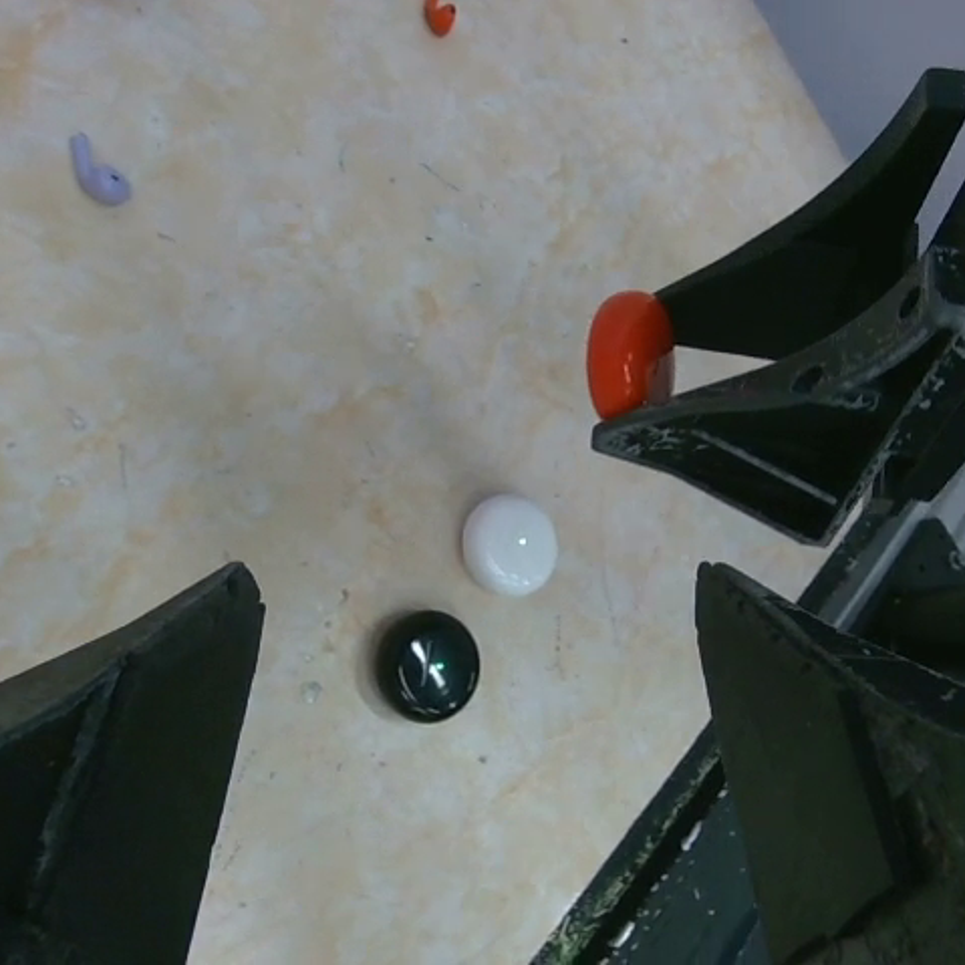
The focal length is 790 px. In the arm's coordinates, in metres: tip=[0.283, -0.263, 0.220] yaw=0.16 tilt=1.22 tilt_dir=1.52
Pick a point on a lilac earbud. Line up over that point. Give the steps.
Lilac earbud: at (103, 184)
Spot straight below the gripper: (243, 656)
Gap right in the image ≈ -0.077 m
Gap up in the image ≈ 0.189 m
Image right, in the arm's axes = (cos(yaw), sin(yaw)) = (cos(0.16), sin(0.16)) = (0.987, 0.159)
Image up, in the arm's axes = (-sin(yaw), cos(yaw)) = (-0.159, 0.987)
Move = gap right · image right + gap up · image up = -0.077 · (0.987, 0.159) + 0.189 · (-0.159, 0.987) = (-0.106, 0.174) m
Goal = tip + move = (0.283, -0.263) + (-0.106, 0.174) = (0.177, -0.089) m
Length of the move = √((-0.106)² + 0.174²) = 0.204 m
Lined up before moving (within 0.02 m)? 0.204 ≥ 0.02, so no
